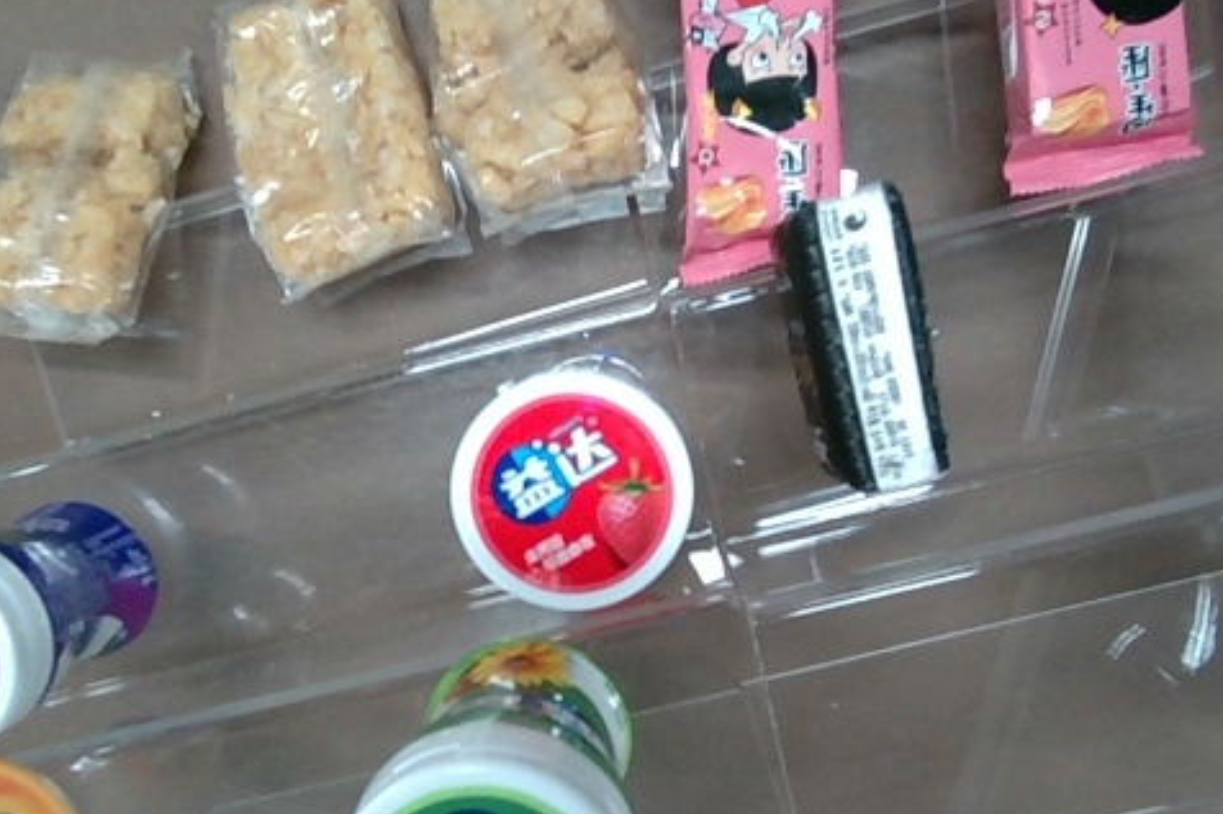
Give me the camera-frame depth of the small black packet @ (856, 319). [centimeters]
23.9 centimeters
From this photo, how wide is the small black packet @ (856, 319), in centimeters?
3.3 centimeters
